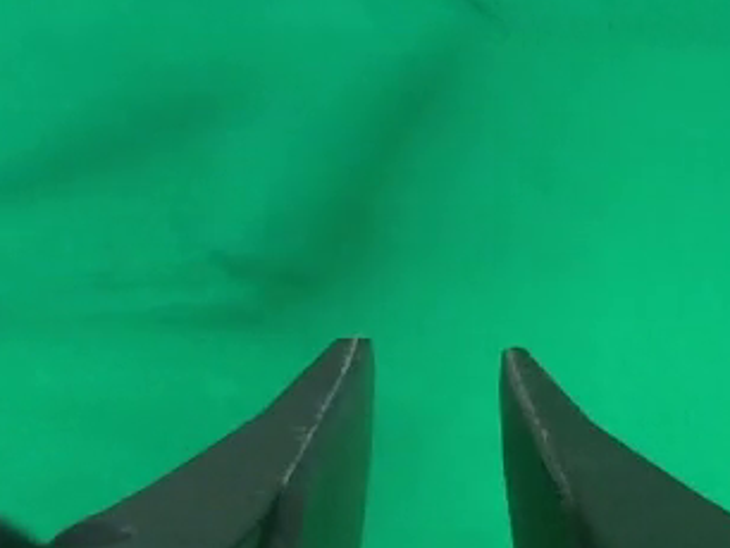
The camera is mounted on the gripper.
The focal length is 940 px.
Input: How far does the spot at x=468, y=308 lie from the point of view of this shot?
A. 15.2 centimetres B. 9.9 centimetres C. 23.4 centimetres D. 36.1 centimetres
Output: C. 23.4 centimetres
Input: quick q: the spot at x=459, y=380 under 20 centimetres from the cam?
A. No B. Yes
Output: A. No
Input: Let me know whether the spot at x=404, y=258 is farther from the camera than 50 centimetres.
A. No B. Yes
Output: A. No
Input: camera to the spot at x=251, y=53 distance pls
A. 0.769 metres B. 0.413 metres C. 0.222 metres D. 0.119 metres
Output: C. 0.222 metres
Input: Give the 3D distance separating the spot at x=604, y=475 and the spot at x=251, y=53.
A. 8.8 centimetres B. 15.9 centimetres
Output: B. 15.9 centimetres
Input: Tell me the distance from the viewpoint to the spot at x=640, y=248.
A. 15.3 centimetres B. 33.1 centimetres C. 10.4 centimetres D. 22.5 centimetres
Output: D. 22.5 centimetres
